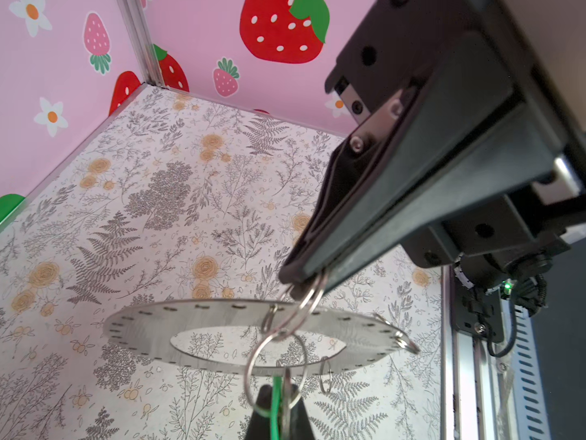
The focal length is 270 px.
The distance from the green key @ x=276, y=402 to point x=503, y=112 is 10.3 centimetres.
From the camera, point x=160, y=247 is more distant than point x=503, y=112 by 35.2 centimetres.
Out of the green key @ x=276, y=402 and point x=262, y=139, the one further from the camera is point x=262, y=139.
